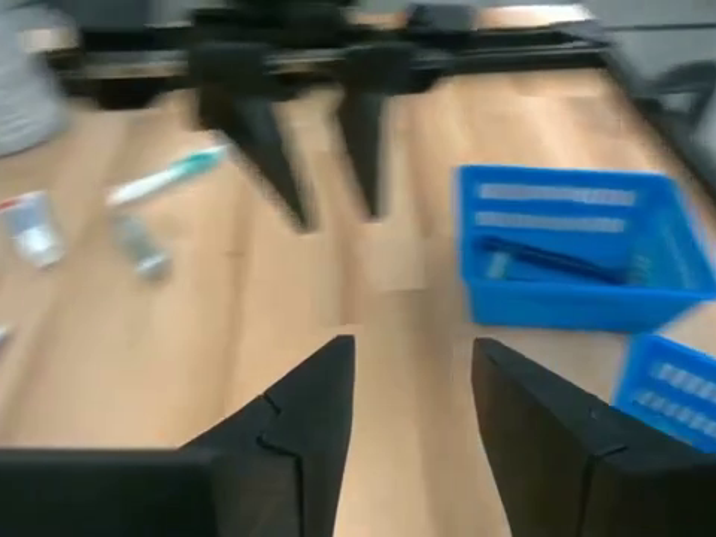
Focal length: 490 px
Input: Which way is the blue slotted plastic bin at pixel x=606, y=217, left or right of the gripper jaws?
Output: right
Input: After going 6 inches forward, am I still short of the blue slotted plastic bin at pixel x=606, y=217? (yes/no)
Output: yes
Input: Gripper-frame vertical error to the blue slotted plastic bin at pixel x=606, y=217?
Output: down 1.3 inches
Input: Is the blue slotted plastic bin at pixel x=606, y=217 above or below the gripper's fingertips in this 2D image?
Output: above
